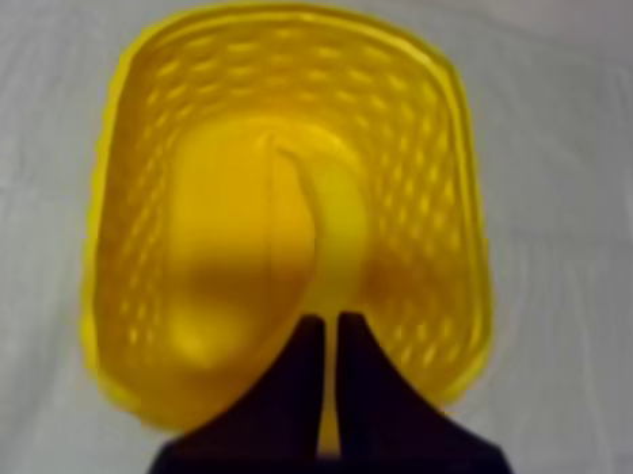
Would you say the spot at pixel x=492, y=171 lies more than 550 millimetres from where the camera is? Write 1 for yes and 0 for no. 0
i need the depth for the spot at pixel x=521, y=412 Depth: 320 millimetres.
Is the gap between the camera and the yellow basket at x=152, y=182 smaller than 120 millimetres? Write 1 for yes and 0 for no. 0
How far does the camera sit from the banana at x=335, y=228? Somewhere near 330 millimetres.
